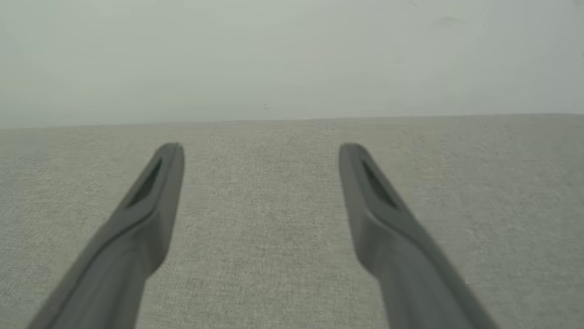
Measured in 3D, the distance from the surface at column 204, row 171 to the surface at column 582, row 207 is 12.7 inches.
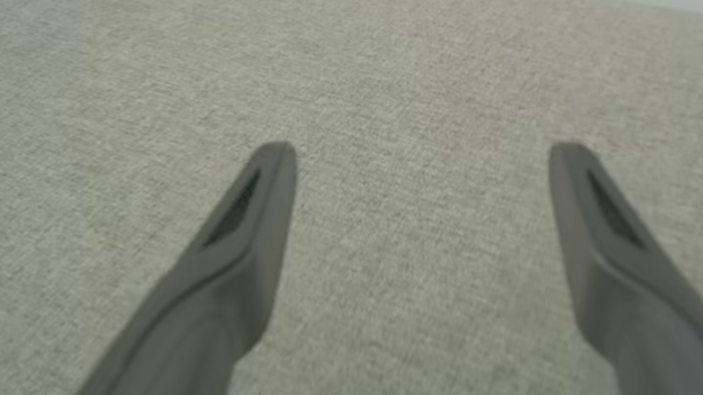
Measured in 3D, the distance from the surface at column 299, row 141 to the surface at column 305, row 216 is 1.3 inches.
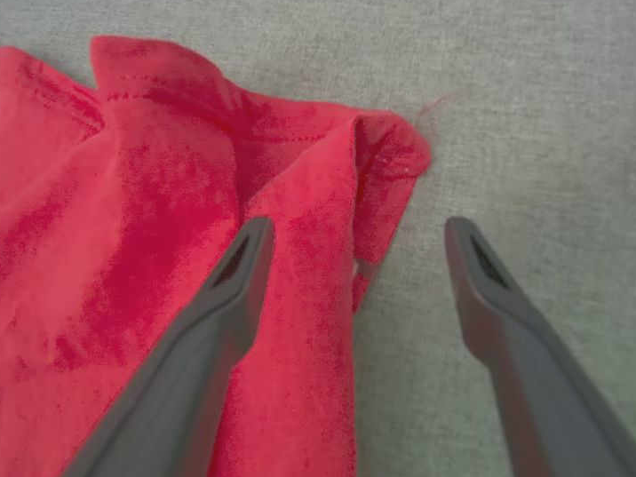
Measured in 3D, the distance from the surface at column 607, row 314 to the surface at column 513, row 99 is 3.1 inches.
